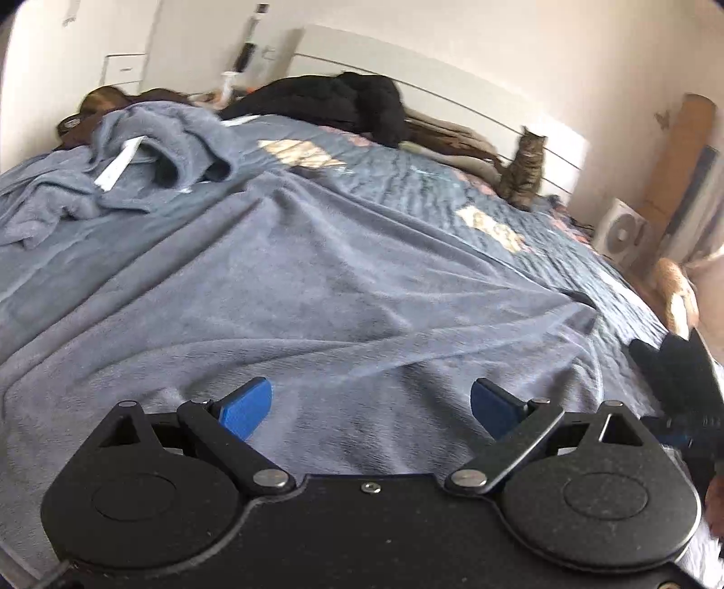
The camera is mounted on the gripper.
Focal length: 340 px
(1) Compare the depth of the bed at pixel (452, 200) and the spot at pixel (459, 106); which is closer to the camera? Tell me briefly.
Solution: the bed at pixel (452, 200)
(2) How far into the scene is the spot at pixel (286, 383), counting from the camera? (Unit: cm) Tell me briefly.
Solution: Around 22.8 cm.
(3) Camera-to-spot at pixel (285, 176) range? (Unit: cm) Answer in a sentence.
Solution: The depth is 51.7 cm.
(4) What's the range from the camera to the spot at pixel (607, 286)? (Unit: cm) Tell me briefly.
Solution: Estimated at 83.2 cm.
